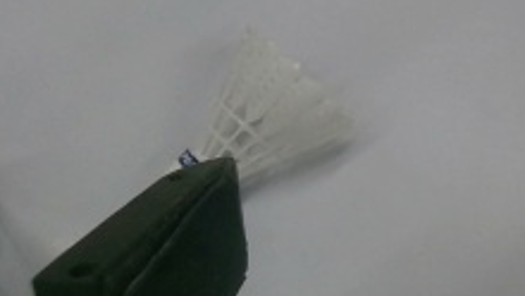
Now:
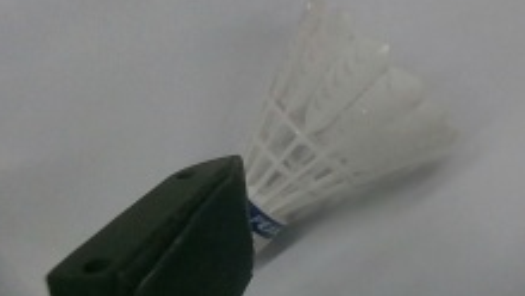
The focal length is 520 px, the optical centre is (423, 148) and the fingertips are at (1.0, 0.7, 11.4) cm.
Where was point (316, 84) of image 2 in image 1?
[252, 90]
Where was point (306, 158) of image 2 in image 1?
[247, 141]
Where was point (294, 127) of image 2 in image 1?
[238, 119]
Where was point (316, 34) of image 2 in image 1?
[251, 56]
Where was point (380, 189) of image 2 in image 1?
[304, 165]
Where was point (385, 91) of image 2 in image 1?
[299, 93]
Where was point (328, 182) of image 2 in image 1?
[263, 157]
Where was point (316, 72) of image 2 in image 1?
[252, 82]
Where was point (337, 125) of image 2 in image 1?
[267, 117]
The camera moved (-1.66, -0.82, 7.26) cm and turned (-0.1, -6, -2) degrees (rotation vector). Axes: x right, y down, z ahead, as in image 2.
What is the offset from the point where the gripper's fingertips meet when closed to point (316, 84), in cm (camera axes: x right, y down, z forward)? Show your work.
Match in image 1: (252, 90)
Lens distortion: small
Corrected for the turn = (252, 90) rotated by (0.1, 6, 2) degrees = (313, 86)
Parallax in x = 313 - 316 = -3 px, too small to triangulate
Estimated depth ≈ 13.8 cm
Right of the camera = (x - centre x) × depth / focal length = (316 - 423) × 13.8 / 520 = -2.8 cm
Down from the camera = (y - centre y) × depth / focal length = (84 - 148) × 13.8 / 520 = -1.7 cm
Offset = (right, down, depth) - fingertips = (-2.8, -1.7, 13.8) - (1.0, 0.7, 11.4) = (-3.8, -2.4, 2.4) cm
Between the fingers? no
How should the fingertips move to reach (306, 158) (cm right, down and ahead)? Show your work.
Match in image 1: (247, 141)
Lens distortion: small
Corrected for the turn = (247, 141) rotated by (0.1, 6, 2) degrees = (306, 135)
Parallax in y = 135 - 158 = -23 px
Pixels from centre = 135 - 148 = -13 px
Depth = (focal length × move down - pixels from centre × move ahead) / parallax = (520 × (-0.82) - (-13) × 7.26) / (-23) = (-426.4 - (-94.38)) / (-23) = -332.02 / (-23) = 14.4 cm
Right of the camera = (x - centre x) × depth / focal length = (306 - 423) × 14.4 / 520 = -3.2 cm
Down from the camera = (y - centre y) × depth / focal length = (158 - 148) × 14.4 / 520 = 0.3 cm
Offset = (right, down, depth) - fingertips = (-3.2, 0.3, 14.4) - (1.0, 0.7, 11.4) = (-4.2, -0.4, 3.0) cm
Between the fingers? no
